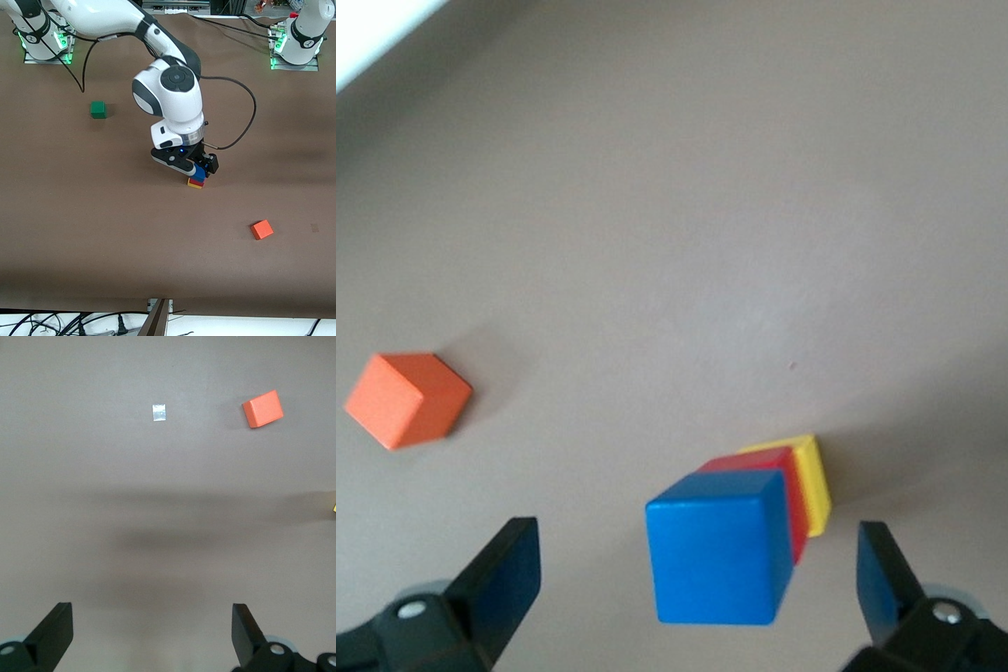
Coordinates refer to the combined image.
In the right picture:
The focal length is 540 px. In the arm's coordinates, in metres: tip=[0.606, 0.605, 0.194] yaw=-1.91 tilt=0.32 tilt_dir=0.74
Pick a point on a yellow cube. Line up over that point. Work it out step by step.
Yellow cube: at (811, 476)
Going straight down, the gripper lands at: (739, 502)
Error right in the picture ≈ 0.011 m
Error up in the picture ≈ -0.012 m (as if seen from straight overhead; perspective puts the point's pixel above the landing spot)
Picture right, in the arm's axes = (cos(yaw), sin(yaw)) = (cos(-1.91), sin(-1.91)) = (-0.333, -0.943)
Picture up, in the arm's axes = (-sin(yaw), cos(yaw)) = (0.943, -0.333)
Move = error right × picture right + error up × picture up = 0.011 × (-0.333, -0.943) + (-0.012) × (0.943, -0.333) = (-0.015, -0.006) m
Goal = tip + move = (0.606, 0.605) + (-0.015, -0.006) = (0.591, 0.599) m
Length of the move = √((-0.015)² + (-0.006)²) = 0.016 m
Already lined up (within 0.02 m)? 0.016 < 0.02, so yes
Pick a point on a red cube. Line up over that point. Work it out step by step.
Red cube: at (771, 462)
Going straight down, the gripper lands at: (739, 502)
Error right in the picture ≈ -0.002 m
Error up in the picture ≈ 0.003 m
Picture right, in the arm's axes = (cos(yaw), sin(yaw)) = (cos(-1.91), sin(-1.91)) = (-0.333, -0.943)
Picture up, in the arm's axes = (-sin(yaw), cos(yaw)) = (0.943, -0.333)
Move = error right × picture right + error up × picture up = -0.002 × (-0.333, -0.943) + 0.003 × (0.943, -0.333) = (0.003, 0.001) m
Goal = tip + move = (0.606, 0.605) + (0.003, 0.001) = (0.609, 0.606) m
Length of the move = √(0.003² + 0.001²) = 0.003 m
Already lined up (within 0.02 m)? 0.003 < 0.02, so yes
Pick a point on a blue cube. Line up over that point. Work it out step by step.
Blue cube: at (715, 543)
Going straight down, the gripper lands at: (739, 502)
Error right in the picture ≈ -0.009 m
Error up in the picture ≈ -0.016 m
Picture right, in the arm's axes = (cos(yaw), sin(yaw)) = (cos(-1.91), sin(-1.91)) = (-0.333, -0.943)
Picture up, in the arm's axes = (-sin(yaw), cos(yaw)) = (0.943, -0.333)
Move = error right × picture right + error up × picture up = -0.009 × (-0.333, -0.943) + (-0.016) × (0.943, -0.333) = (-0.012, 0.014) m
Goal = tip + move = (0.606, 0.605) + (-0.012, 0.014) = (0.594, 0.619) m
Length of the move = √((-0.012)² + 0.014²) = 0.018 m
Already lined up (within 0.02 m)? 0.018 < 0.02, so yes
